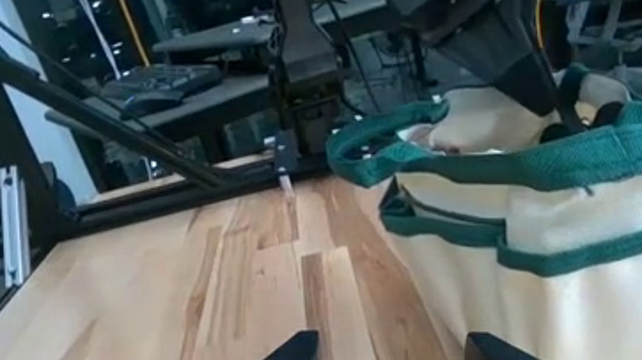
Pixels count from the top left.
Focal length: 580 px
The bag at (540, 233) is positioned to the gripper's right.
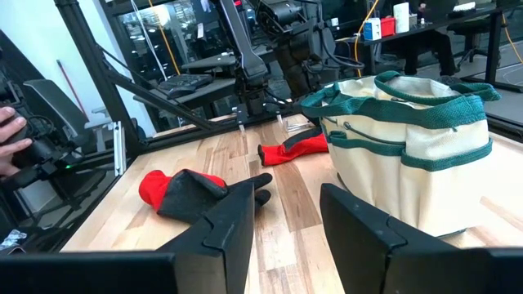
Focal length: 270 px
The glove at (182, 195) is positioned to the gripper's left.
